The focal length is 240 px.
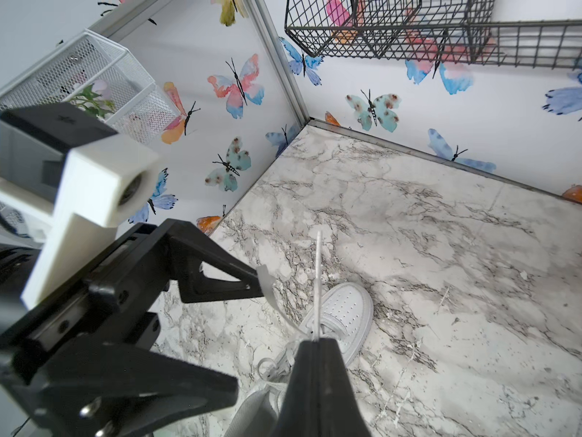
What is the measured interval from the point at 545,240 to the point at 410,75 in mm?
340

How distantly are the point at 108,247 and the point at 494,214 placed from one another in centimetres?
51.7

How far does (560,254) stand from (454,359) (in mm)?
216

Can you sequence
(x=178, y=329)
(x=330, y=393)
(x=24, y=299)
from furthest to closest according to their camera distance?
(x=178, y=329) → (x=24, y=299) → (x=330, y=393)

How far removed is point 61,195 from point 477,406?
1.445 ft

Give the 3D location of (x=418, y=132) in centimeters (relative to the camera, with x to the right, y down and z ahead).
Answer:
(27.9, -17.5, 50.9)

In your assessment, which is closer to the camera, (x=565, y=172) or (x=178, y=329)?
(x=565, y=172)

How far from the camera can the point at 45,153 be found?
0.310ft

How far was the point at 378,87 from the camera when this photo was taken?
1.664ft

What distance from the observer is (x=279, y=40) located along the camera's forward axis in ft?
2.04

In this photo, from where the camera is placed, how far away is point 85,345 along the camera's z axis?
111 mm

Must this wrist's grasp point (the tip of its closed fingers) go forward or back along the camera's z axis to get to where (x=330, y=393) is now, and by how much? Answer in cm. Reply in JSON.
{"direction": "back", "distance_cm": 2.8}

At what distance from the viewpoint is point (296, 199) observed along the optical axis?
1.957 feet

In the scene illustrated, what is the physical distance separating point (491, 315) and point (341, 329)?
21.8 centimetres

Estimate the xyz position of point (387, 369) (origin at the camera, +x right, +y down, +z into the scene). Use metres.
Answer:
(0.145, 0.208, 0.351)

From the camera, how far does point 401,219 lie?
45.8 cm

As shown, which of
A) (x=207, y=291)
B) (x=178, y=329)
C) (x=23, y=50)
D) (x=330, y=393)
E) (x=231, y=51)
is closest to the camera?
(x=330, y=393)

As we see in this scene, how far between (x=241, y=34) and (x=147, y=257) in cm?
60.8

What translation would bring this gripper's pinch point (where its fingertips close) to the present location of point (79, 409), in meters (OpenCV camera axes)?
(-0.092, 0.020, 0.009)

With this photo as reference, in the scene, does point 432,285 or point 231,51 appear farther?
point 231,51

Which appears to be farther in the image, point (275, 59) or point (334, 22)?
point (275, 59)

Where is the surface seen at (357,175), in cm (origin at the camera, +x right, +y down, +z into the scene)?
(15.8, -9.4, 55.8)

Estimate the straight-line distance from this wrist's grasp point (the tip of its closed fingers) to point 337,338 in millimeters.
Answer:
264

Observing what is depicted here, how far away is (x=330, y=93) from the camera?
62.6 centimetres

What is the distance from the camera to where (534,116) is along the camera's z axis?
33.5 cm

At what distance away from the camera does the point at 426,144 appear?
513 mm

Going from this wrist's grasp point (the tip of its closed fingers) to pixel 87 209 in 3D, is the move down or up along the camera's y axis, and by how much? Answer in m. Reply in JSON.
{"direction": "up", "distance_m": 0.053}
